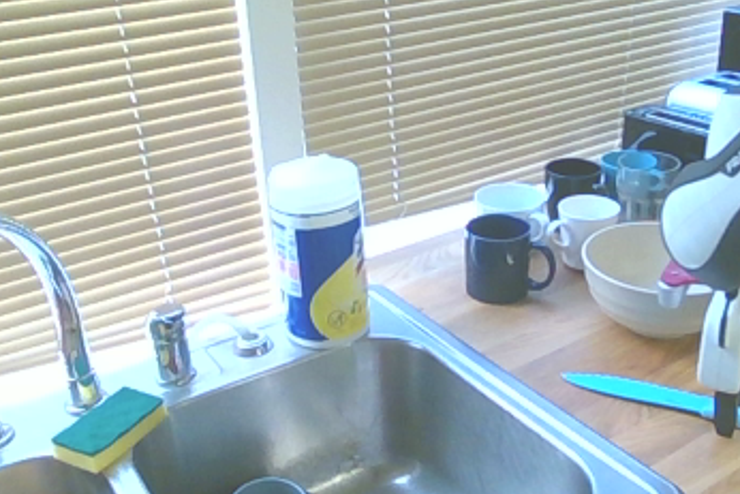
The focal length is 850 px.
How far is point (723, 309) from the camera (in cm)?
70.8
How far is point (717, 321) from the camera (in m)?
0.723
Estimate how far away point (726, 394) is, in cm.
79.6
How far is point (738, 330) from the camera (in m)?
0.714
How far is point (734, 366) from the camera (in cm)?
72.2
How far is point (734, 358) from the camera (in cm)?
72.0
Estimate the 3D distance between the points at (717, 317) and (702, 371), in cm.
5.1
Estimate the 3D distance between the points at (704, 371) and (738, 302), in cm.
6.6
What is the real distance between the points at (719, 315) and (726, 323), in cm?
1.1
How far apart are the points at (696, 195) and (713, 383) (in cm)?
20.6
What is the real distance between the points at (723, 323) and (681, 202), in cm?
13.8
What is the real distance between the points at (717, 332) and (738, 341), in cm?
1.9
